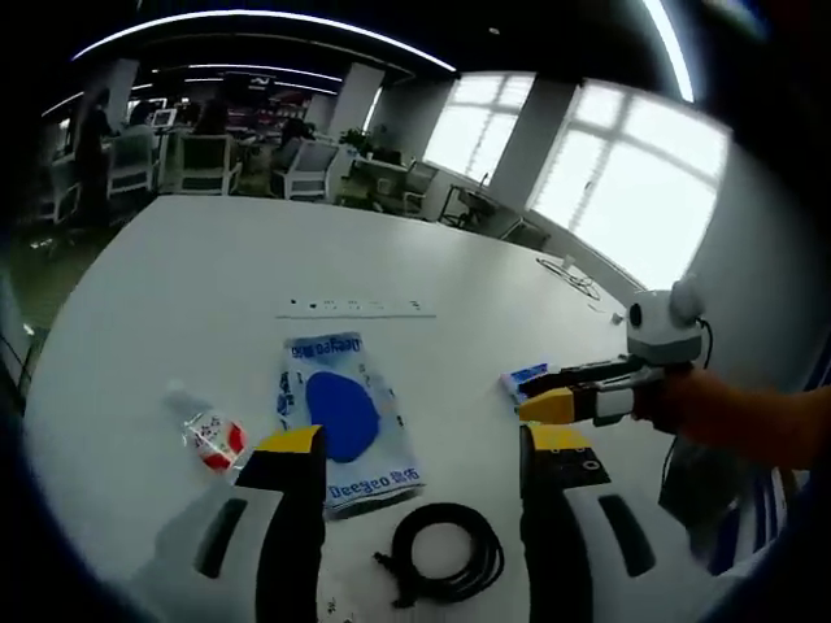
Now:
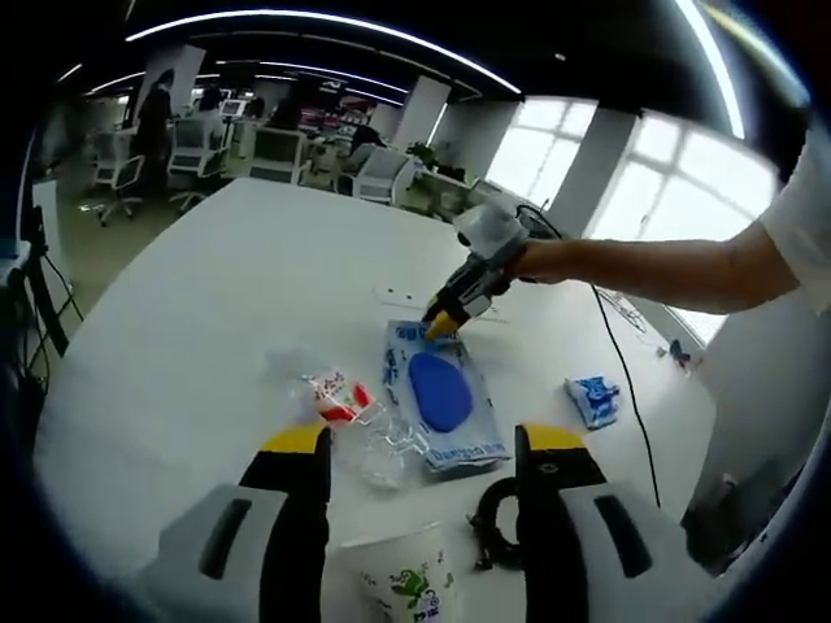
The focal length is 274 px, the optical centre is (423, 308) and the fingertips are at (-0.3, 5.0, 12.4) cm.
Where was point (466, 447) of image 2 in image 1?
[369, 478]
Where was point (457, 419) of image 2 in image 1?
[360, 446]
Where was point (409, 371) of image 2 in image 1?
[306, 396]
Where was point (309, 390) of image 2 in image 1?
[191, 437]
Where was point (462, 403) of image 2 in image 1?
[367, 425]
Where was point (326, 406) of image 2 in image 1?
[207, 453]
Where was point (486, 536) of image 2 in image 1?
[400, 574]
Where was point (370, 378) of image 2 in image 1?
[264, 410]
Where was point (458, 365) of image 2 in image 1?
[363, 380]
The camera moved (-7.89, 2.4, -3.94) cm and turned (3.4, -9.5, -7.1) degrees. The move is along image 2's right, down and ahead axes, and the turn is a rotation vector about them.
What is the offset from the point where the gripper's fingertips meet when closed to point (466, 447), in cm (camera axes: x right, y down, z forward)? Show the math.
In image 1: (369, 478)
Lens distortion: too large to triangulate
Estimated depth ≈ 25.5 cm
Right of the camera ≈ 4.5 cm
Down from the camera ≈ 14.3 cm
Offset = (right, down, depth) - fingertips = (4.5, 14.3, 25.5) - (-0.3, 5.0, 12.4) = (4.8, 9.3, 13.1) cm
Between the fingers? no
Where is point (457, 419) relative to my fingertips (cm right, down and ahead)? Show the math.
In image 1: (360, 446)
Lens distortion: too large to triangulate
Estimated depth ≈ 28.5 cm
Right of the camera ≈ 3.9 cm
Down from the camera ≈ 12.4 cm
Offset = (right, down, depth) - fingertips = (3.9, 12.4, 28.5) - (-0.3, 5.0, 12.4) = (4.2, 7.4, 16.1) cm
Between the fingers? no
